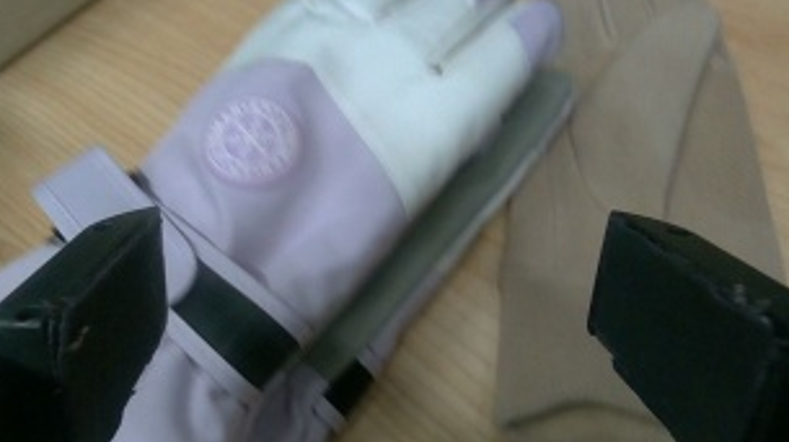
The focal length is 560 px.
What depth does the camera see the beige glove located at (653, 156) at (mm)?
216 millimetres.
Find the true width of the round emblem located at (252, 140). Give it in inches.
1.1 inches.
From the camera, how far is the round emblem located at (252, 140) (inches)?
6.5 inches.
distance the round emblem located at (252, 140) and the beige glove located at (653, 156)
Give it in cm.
15.7 centimetres.
